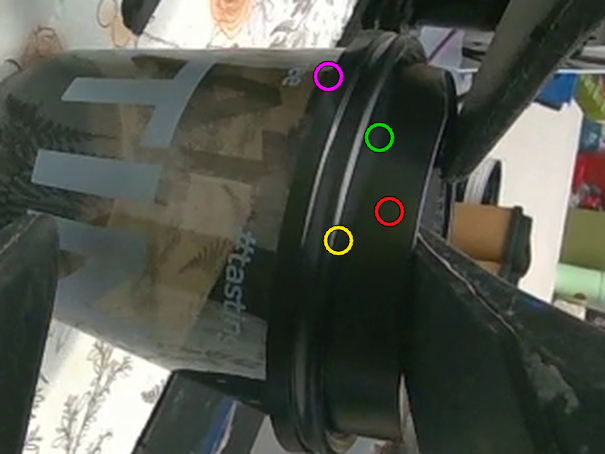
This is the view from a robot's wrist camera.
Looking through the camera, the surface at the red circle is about 13.3 centimeters away.
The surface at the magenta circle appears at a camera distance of 14.3 centimeters.
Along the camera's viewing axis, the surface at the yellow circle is 13.2 centimeters out.
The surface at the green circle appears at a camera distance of 13.8 centimeters.
